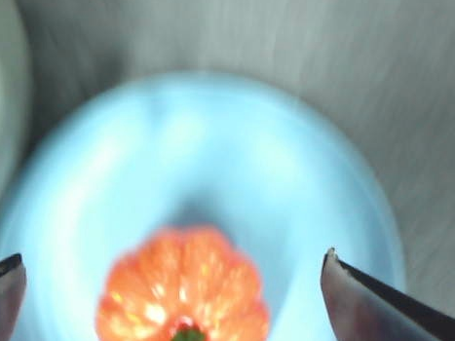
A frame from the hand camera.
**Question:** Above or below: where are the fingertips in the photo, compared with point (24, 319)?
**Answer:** The fingertips appear above point (24, 319) in the photo.

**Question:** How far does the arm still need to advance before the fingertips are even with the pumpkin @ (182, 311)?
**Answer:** 3.7 cm along the approach axis.

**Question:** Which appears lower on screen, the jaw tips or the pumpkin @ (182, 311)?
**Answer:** In the frame, the pumpkin @ (182, 311) appears lower than the jaw tips.

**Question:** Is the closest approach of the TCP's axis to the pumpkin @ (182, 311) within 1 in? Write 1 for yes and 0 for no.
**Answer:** 0

